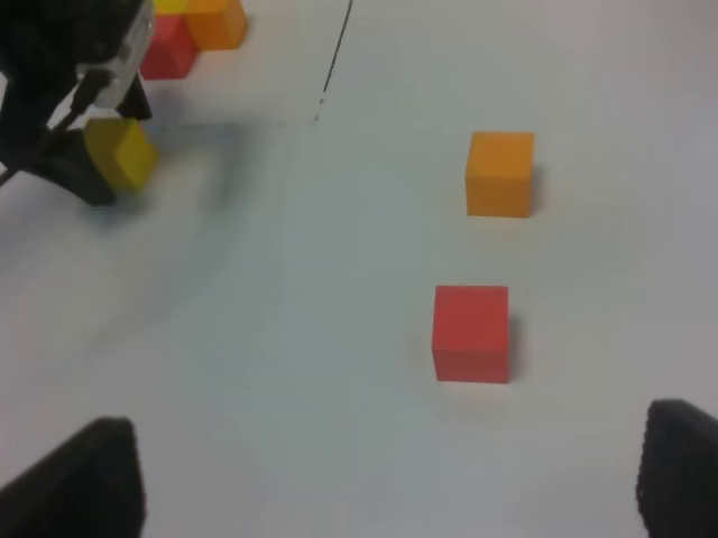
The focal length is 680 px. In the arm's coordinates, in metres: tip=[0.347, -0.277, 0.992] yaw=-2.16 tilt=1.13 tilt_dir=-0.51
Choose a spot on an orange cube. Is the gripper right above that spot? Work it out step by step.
Orange cube: at (499, 168)
Going straight down, the gripper lands: below the image
Error right in the image ≈ 0.065 m
Error up in the image ≈ 0.274 m
Image right, in the arm's axes = (cos(yaw), sin(yaw)) = (cos(-2.16), sin(-2.16)) = (-0.556, -0.831)
Image up, in the arm's axes = (-sin(yaw), cos(yaw)) = (0.831, -0.556)
Move = error right × image right + error up × image up = 0.065 × (-0.556, -0.831) + 0.274 × (0.831, -0.556) = (0.192, -0.206) m
Goal = tip + move = (0.347, -0.277) + (0.192, -0.206) = (0.539, -0.483) m
Distance to move = √(0.192² + (-0.206)²) = 0.282 m
Lined up (within 0.02 m)? 0.282 ≥ 0.02, so no
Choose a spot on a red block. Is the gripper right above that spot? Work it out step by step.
Red block: at (469, 342)
Going straight down, the gripper lands: below the image
Error right in the image ≈ 0.030 m
Error up in the image ≈ 0.153 m
Image right, in the arm's axes = (cos(yaw), sin(yaw)) = (cos(-2.16), sin(-2.16)) = (-0.556, -0.831)
Image up, in the arm's axes = (-sin(yaw), cos(yaw)) = (0.831, -0.556)
Move = error right × image right + error up × image up = 0.030 × (-0.556, -0.831) + 0.153 × (0.831, -0.556) = (0.110, -0.110) m
Goal = tip + move = (0.347, -0.277) + (0.110, -0.110) = (0.457, -0.387) m
Distance to move = √(0.110² + (-0.110)²) = 0.156 m
Lined up (within 0.02 m)? 0.156 ≥ 0.02, so no
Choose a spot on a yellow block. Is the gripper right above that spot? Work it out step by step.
Yellow block: at (123, 156)
Going straight down, the gripper lands: below the image
Error right in the image ≈ -0.199 m
Error up in the image ≈ 0.345 m
Image right, in the arm's axes = (cos(yaw), sin(yaw)) = (cos(-2.16), sin(-2.16)) = (-0.556, -0.831)
Image up, in the arm's axes = (-sin(yaw), cos(yaw)) = (0.831, -0.556)
Move = error right × image right + error up × image up = -0.199 × (-0.556, -0.831) + 0.345 × (0.831, -0.556) = (0.397, -0.026) m
Goal = tip + move = (0.347, -0.277) + (0.397, -0.026) = (0.744, -0.303) m
Distance to move = √(0.397² + (-0.026)²) = 0.398 m
Lined up (within 0.02 m)? 0.398 ≥ 0.02, so no
